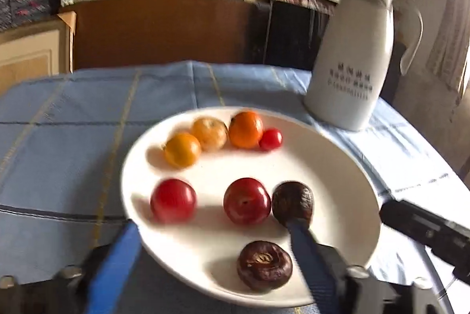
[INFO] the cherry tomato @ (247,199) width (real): 0.038 m.
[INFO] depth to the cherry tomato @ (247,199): 0.188 m.
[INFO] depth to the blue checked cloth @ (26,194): 0.204 m.
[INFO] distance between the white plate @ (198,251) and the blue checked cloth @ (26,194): 0.193 m.
